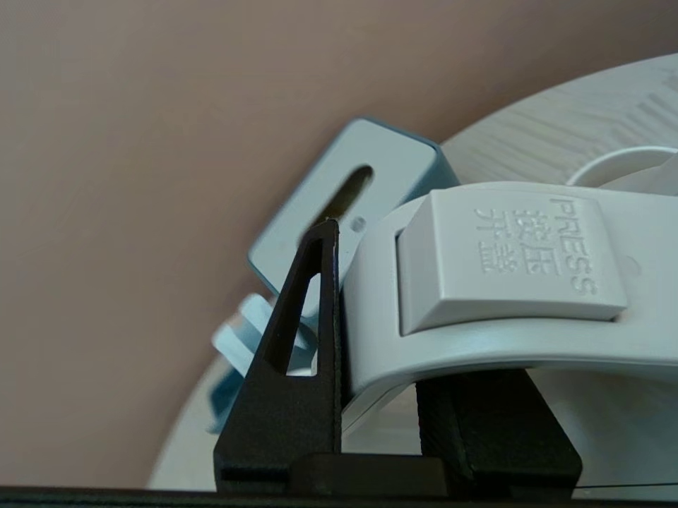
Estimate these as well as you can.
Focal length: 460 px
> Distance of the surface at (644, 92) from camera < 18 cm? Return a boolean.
False
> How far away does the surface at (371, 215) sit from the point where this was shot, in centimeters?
Approximately 38.3 cm.
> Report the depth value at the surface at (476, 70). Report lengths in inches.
Approximately 19.7 in.
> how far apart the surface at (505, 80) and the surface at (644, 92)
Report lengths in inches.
Approximately 6.0 in.
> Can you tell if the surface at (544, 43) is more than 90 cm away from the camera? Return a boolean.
False
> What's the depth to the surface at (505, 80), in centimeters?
Approximately 52.7 cm.
